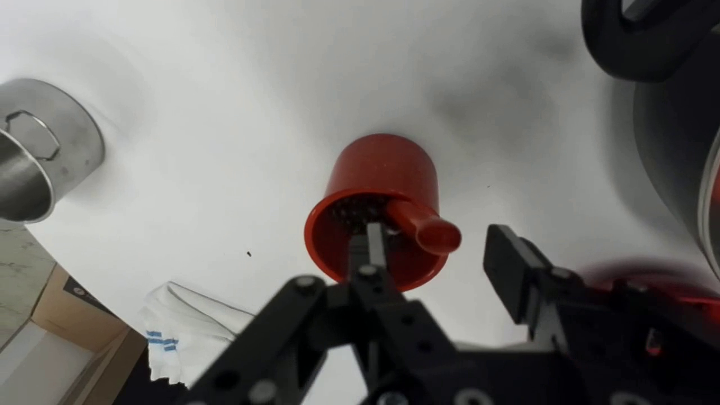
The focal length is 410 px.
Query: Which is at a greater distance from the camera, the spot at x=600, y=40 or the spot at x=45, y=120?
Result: The spot at x=45, y=120
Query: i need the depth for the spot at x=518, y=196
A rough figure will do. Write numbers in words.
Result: Thirteen inches
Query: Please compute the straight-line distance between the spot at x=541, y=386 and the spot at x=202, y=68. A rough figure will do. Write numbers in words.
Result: Eleven inches
